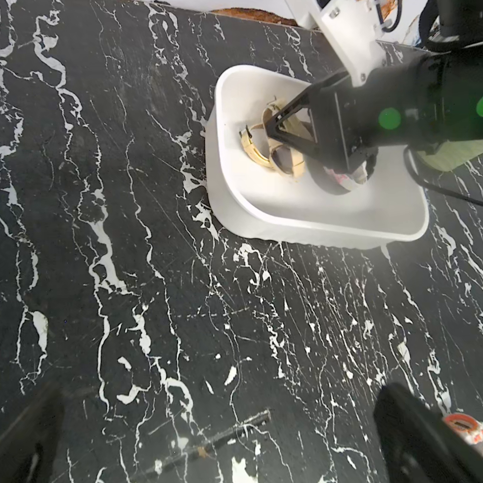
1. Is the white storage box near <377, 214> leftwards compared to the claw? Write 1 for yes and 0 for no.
0
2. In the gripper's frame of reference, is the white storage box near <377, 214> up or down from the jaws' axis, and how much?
0.094 m down.
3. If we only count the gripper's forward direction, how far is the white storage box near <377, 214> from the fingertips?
0.290 m.
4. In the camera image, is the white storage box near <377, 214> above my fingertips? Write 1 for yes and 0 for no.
1.
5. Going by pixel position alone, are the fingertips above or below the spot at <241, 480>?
Above.
